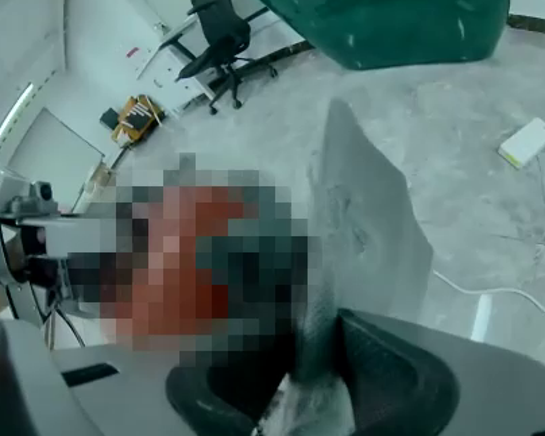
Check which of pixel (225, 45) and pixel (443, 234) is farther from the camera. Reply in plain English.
I think pixel (225, 45).
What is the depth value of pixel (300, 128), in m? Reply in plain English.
I'd say 0.88 m.
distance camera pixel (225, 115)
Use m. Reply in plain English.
I'd say 1.53 m.
